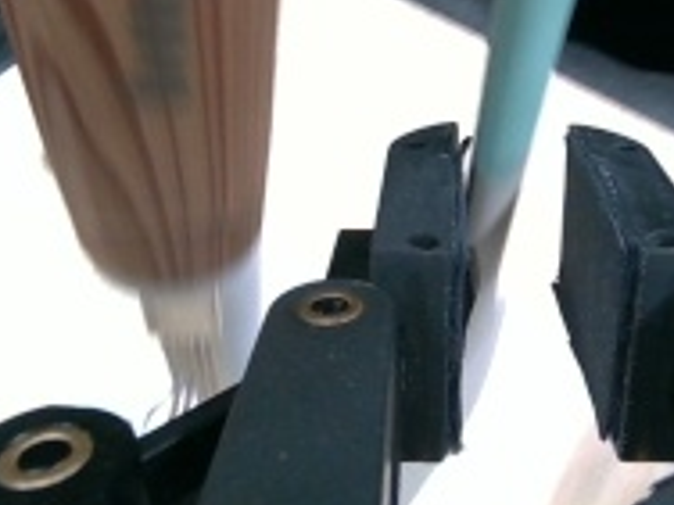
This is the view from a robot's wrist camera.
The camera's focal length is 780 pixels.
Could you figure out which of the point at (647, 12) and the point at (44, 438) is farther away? point at (647, 12)
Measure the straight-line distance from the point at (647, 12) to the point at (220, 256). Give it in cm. 134.0
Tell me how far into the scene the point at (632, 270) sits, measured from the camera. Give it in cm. 8.0
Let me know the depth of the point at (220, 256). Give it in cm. 9.6
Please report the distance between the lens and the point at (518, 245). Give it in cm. 47.2
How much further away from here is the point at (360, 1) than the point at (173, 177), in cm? 50.6
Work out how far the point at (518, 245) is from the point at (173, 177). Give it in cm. 41.0
